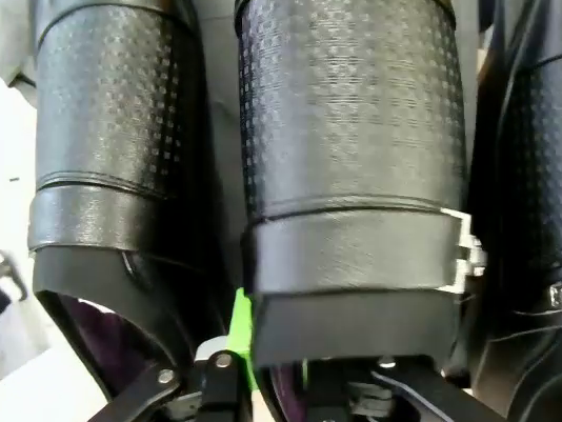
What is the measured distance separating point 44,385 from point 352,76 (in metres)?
1.686

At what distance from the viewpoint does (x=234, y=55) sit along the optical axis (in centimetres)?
17.3

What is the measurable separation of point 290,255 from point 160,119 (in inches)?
3.15

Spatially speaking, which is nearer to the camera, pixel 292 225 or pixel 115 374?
pixel 292 225

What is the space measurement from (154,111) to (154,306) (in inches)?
2.89

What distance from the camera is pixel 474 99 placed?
5.94 inches

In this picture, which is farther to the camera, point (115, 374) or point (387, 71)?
point (115, 374)

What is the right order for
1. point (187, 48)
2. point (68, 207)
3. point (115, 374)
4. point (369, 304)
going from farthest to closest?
1. point (115, 374)
2. point (187, 48)
3. point (68, 207)
4. point (369, 304)

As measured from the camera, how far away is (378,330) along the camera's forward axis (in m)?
0.090

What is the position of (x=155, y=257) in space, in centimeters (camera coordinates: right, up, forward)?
(-4.6, -1.7, 13.5)

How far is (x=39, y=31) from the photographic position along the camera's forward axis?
0.140m

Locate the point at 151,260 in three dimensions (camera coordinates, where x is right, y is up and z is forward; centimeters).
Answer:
(-4.7, -1.8, 13.3)

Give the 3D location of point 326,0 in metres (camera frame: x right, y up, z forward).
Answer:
(0.013, 0.058, 0.095)

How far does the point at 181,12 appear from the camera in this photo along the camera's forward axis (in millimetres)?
148

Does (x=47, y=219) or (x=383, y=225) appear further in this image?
(x=47, y=219)

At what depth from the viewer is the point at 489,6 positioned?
146 mm

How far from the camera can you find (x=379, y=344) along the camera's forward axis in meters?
0.089

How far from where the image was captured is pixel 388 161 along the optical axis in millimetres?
93

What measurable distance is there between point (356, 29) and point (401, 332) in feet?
0.262

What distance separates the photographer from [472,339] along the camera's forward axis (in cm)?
19.4

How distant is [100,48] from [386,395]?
15.5cm

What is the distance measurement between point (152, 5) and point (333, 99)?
9.6cm

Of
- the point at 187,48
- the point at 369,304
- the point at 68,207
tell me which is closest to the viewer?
the point at 369,304
